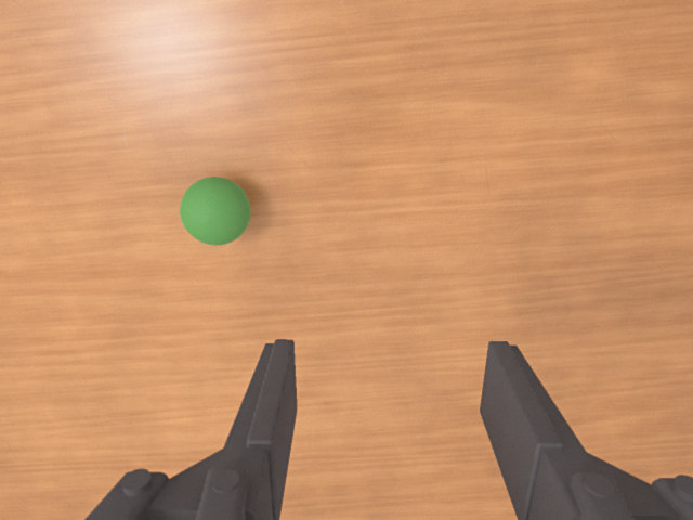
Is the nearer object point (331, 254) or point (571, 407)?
point (331, 254)

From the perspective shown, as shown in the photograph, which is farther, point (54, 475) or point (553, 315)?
point (54, 475)

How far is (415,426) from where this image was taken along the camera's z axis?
0.390 m

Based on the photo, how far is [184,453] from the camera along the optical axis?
1.323 ft

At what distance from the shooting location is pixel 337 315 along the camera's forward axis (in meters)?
0.354

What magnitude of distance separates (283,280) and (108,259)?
0.122m

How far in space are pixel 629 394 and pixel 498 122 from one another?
238 millimetres

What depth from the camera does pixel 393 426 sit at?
15.35 inches

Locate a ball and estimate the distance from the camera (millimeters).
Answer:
(214,210), 283 millimeters

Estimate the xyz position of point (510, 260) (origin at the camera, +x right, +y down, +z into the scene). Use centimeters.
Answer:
(11.3, 0.0, 33.6)

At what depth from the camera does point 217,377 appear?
0.375 metres

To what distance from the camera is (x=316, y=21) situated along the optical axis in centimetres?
28.3

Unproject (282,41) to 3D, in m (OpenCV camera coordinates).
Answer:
(-0.038, -0.129, 0.287)

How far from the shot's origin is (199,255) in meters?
0.338

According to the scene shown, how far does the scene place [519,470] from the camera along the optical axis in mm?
102

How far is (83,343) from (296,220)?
191 mm

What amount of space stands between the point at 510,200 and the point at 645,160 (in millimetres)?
87

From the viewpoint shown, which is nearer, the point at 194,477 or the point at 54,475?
the point at 194,477
